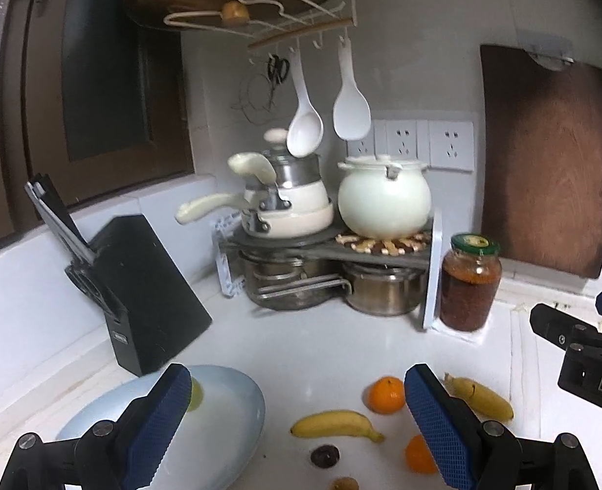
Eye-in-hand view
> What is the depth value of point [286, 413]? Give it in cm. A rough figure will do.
32
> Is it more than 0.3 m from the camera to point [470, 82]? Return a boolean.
true
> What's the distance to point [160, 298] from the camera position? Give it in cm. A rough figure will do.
41
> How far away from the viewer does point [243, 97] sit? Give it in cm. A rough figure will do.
59
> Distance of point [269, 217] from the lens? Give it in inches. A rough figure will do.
20
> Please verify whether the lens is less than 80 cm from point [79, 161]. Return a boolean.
true
